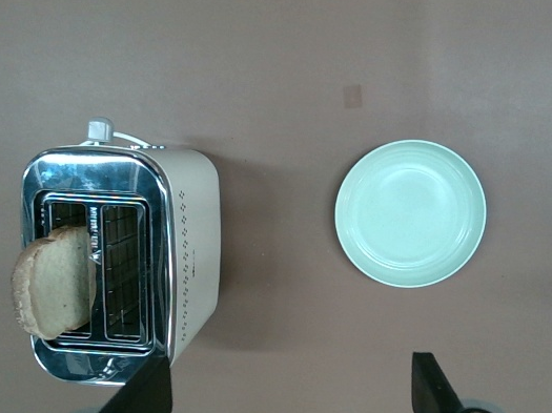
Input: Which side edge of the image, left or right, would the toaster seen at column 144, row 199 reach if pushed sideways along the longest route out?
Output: right
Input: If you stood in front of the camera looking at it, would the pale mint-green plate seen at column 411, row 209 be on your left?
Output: yes
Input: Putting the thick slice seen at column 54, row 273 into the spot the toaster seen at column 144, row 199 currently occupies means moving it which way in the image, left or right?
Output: right
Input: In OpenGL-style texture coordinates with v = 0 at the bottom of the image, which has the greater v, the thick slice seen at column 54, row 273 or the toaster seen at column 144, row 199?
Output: the toaster
